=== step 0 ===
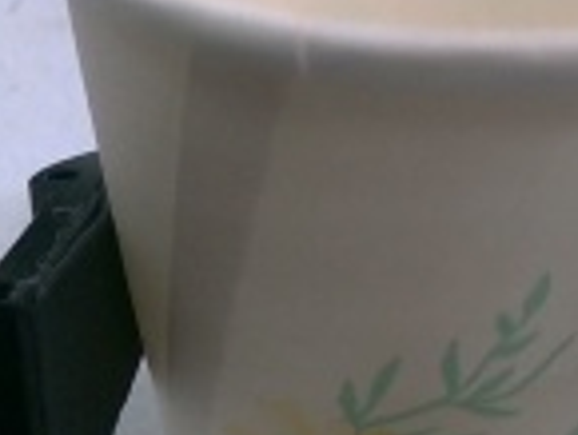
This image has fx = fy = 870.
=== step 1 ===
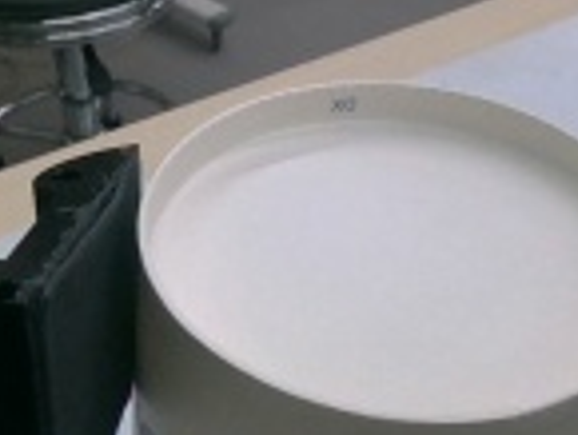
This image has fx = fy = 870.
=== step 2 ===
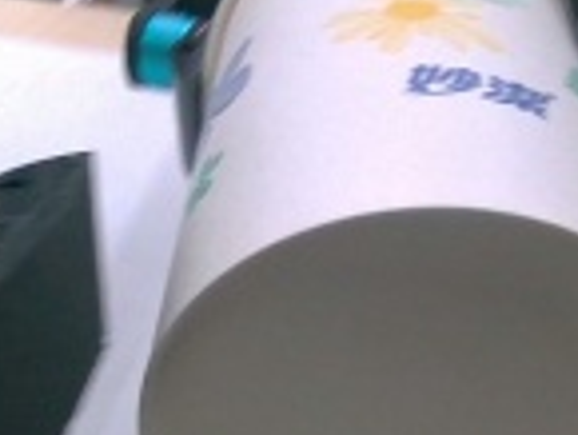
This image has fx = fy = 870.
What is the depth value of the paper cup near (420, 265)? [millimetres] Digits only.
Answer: 72
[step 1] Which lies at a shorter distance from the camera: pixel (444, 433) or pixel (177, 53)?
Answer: pixel (444, 433)
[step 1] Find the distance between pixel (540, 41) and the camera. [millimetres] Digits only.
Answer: 510
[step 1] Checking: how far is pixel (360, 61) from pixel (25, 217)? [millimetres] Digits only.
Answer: 227
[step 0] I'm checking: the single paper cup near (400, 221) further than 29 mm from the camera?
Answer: Yes
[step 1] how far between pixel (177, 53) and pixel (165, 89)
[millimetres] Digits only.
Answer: 155
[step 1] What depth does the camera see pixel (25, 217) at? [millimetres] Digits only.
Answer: 384
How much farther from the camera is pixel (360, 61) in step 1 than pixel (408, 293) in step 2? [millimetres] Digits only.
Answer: 444
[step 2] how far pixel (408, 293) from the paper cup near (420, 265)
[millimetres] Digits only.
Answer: 3
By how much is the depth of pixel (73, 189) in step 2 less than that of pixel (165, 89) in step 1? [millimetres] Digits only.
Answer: 1595
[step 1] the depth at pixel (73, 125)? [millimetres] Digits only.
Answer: 1218
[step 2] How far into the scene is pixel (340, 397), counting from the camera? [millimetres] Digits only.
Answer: 79
